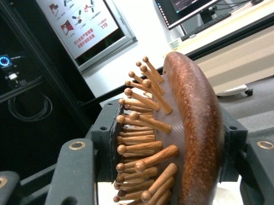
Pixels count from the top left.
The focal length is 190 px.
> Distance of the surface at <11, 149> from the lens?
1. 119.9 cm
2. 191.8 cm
1
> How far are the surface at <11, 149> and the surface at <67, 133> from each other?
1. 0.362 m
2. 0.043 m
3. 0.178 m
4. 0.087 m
1
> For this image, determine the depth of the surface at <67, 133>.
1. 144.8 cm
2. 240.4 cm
1
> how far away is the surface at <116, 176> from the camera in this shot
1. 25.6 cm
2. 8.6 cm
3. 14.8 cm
2
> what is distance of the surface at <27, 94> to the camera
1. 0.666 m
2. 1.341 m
2
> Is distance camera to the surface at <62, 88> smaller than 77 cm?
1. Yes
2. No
2
